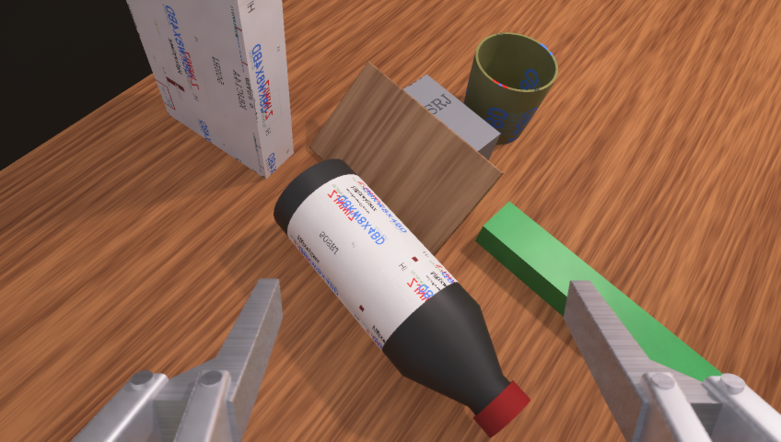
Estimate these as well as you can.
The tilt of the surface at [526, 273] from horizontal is 90 degrees.
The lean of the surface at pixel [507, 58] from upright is 4 degrees.
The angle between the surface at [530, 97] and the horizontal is 88 degrees.
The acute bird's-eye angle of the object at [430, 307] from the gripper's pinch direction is 49 degrees.
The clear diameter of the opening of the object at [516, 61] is 57 mm.
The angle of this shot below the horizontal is 58 degrees.
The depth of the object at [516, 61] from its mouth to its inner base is 59 mm.
